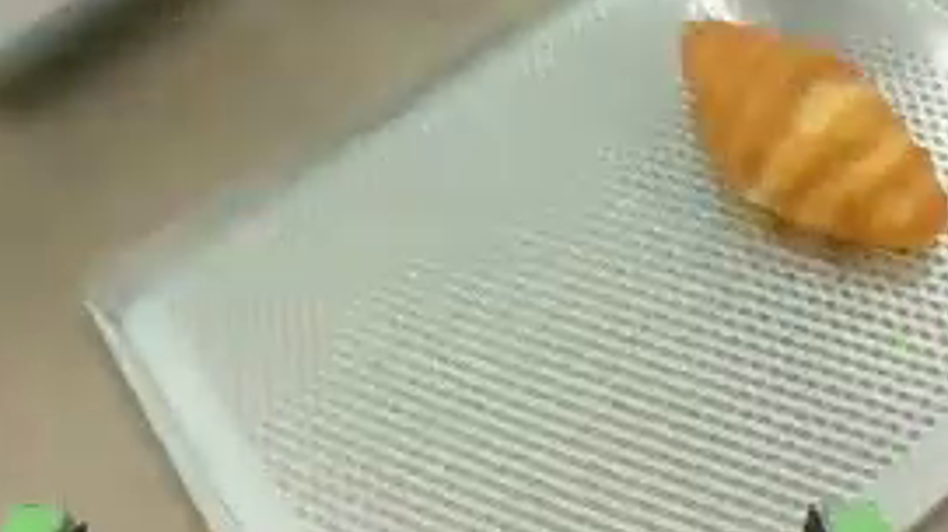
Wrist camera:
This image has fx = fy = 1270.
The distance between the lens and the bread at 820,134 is 19 inches.
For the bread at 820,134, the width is 3 inches.
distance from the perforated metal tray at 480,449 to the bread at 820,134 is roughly 7 inches
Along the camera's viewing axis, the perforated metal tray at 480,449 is 20 inches out.
